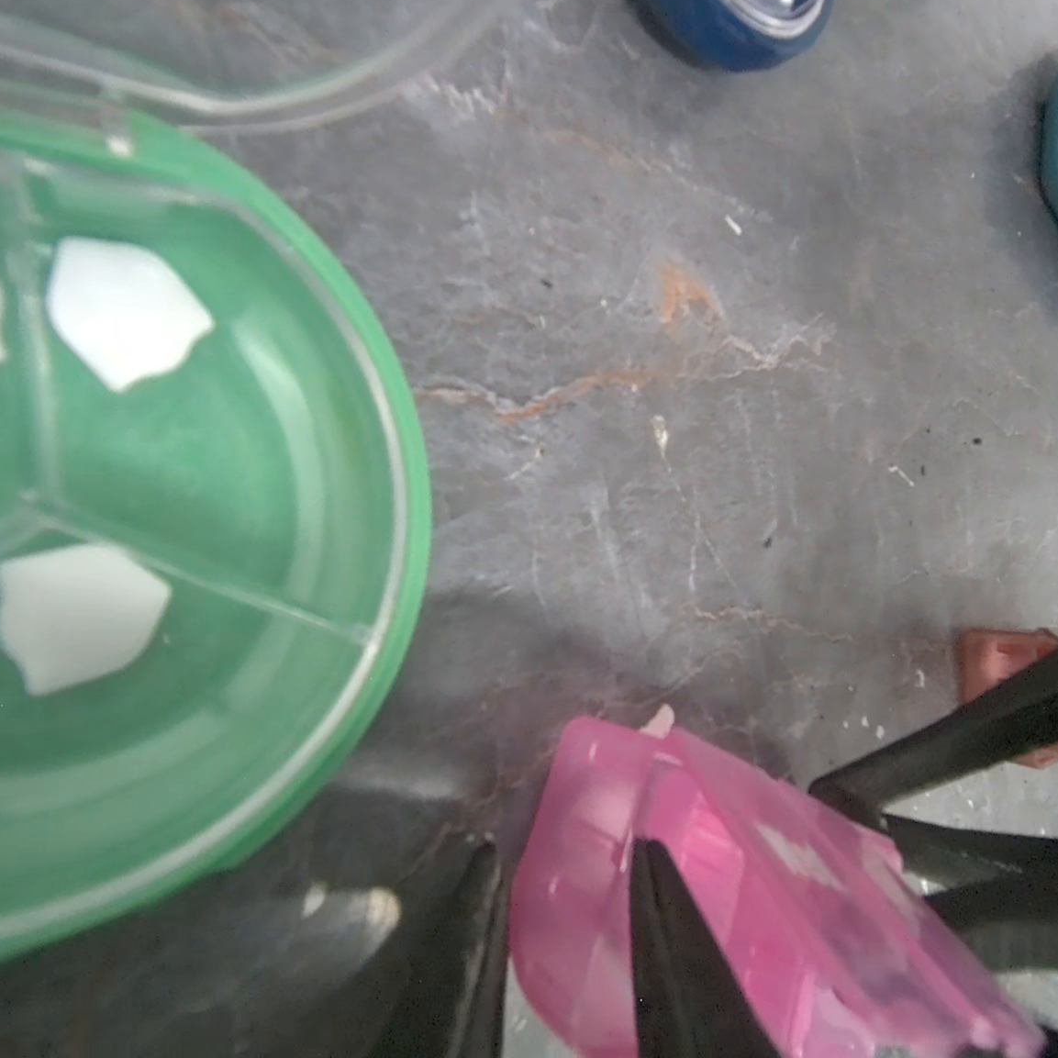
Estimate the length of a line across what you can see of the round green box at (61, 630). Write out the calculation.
Real span ≈ 7.3 cm
Edges: (61, 119), (61, 939)
Span in pixels = 939 − 119 = 820 px
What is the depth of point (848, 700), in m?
0.165
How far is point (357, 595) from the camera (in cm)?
7.2
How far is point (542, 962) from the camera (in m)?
0.093
